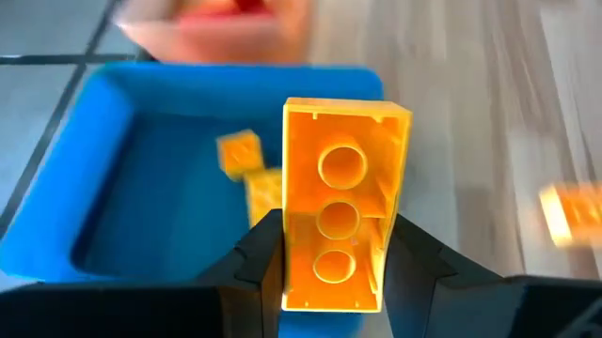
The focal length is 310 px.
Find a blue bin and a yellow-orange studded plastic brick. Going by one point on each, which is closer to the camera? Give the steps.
Blue bin: at (133, 215), depth ≈ 28.1 cm
Yellow-orange studded plastic brick: at (345, 136), depth ≈ 7.7 cm
Comparison: 7.7 < 28.1
Answer: yellow-orange studded plastic brick
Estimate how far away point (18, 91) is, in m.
1.669
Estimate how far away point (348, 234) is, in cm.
8.4
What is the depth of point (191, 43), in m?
0.298
